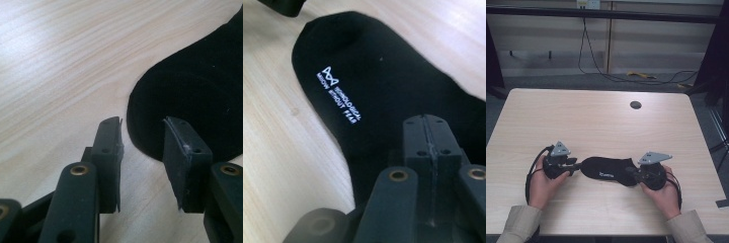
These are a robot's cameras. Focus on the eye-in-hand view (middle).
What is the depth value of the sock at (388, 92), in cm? approximately 15.4 cm
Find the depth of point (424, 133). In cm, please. approximately 8.4 cm
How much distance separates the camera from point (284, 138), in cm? approximately 15.9 cm
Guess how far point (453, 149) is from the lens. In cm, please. approximately 7.4 cm
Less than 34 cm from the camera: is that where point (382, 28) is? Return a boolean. true
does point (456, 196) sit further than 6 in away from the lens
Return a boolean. false
